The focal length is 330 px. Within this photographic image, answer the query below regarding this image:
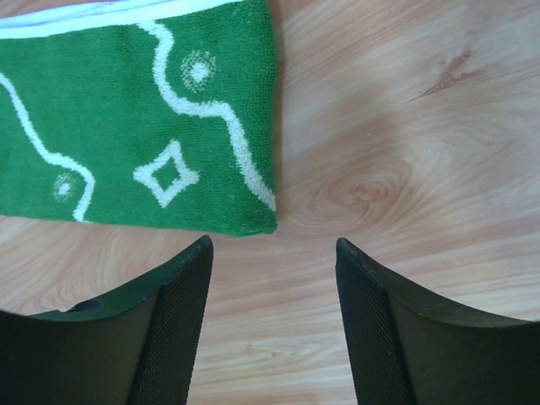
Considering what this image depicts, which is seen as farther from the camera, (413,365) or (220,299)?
(220,299)

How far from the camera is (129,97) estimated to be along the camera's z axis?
0.599 feet

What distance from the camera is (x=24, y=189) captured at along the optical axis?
22.7 cm

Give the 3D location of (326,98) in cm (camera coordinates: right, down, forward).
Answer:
(2.5, -5.2, 16.1)

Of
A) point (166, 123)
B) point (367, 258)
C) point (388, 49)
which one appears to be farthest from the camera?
point (166, 123)

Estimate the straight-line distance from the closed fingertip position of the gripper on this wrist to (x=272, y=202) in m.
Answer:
0.034

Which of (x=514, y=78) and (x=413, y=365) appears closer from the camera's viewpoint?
(x=413, y=365)

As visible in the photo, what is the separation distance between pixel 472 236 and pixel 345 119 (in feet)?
0.275

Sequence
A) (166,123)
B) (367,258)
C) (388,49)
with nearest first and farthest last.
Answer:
(367,258)
(388,49)
(166,123)

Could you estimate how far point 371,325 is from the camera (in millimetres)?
93

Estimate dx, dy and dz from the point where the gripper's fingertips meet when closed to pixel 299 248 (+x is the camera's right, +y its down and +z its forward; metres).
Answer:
(0.015, 0.005, 0.042)

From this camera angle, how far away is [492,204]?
151mm

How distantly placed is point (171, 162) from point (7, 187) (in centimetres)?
14.2

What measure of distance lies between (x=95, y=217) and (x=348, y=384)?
19.4cm

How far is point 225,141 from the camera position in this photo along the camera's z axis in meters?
0.166

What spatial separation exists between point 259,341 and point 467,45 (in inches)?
8.04

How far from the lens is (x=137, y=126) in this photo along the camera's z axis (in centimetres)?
18.5

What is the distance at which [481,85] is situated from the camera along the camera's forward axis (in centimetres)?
13.8

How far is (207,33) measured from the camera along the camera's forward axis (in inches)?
6.11

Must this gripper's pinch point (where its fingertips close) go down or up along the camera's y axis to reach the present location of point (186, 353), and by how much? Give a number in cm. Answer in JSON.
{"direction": "down", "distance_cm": 2.8}

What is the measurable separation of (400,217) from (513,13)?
0.311 feet

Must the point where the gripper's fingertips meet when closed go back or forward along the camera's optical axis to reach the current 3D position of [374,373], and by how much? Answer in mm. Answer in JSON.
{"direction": "back", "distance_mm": 59}

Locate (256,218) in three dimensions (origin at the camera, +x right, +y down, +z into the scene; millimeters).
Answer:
(-10, 7, 175)

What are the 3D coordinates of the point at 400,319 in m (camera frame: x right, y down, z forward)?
(0.028, 0.025, 0.072)

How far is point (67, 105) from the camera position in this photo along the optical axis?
0.200 m

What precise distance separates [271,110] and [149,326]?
4.62 inches

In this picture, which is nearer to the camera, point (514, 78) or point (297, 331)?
point (514, 78)
